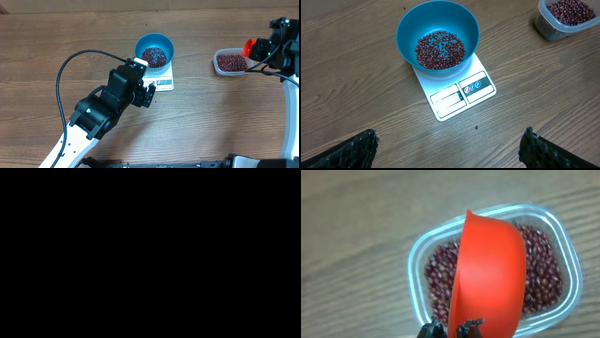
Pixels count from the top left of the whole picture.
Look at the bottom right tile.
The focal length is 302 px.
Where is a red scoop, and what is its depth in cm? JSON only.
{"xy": [488, 278], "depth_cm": 11.7}
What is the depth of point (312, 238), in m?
0.411
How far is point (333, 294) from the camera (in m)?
0.385
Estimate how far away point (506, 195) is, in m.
0.374
